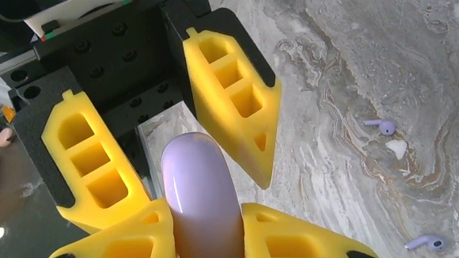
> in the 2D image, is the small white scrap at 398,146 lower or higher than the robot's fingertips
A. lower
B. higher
B.
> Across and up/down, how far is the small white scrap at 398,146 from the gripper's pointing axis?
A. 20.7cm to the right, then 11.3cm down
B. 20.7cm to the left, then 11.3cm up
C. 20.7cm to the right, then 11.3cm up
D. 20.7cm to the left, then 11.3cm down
A.
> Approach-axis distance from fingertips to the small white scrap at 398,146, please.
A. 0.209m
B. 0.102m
A.
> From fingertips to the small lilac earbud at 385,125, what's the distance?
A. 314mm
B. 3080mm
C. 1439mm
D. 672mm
A.
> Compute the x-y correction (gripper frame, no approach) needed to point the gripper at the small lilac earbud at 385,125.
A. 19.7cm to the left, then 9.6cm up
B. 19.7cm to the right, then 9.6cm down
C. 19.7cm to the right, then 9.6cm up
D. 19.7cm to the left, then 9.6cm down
B.
